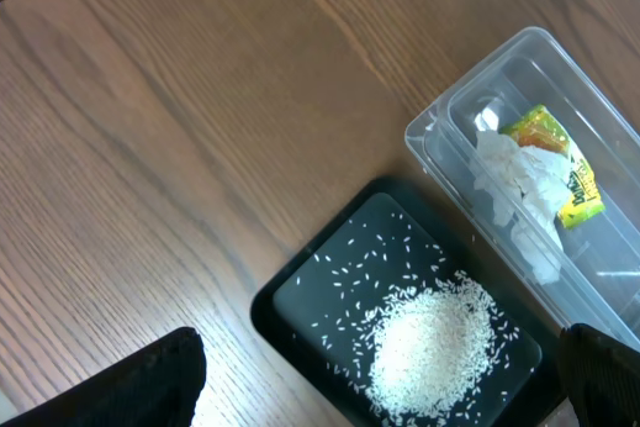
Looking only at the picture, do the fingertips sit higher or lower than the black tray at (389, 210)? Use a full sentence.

The fingertips are lower in the picture.

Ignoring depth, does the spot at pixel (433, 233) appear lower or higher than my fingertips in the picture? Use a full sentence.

The spot at pixel (433, 233) is higher in the picture.

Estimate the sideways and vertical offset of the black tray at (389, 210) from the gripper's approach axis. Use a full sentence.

The alignment correction needed for the black tray at (389, 210) in gripper coordinates is 1.1 centimeters to the right and 11.4 centimeters down.

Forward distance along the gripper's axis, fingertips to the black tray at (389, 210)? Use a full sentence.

The approach-axis offset between the TCP and the black tray at (389, 210) is 29.8 centimeters.

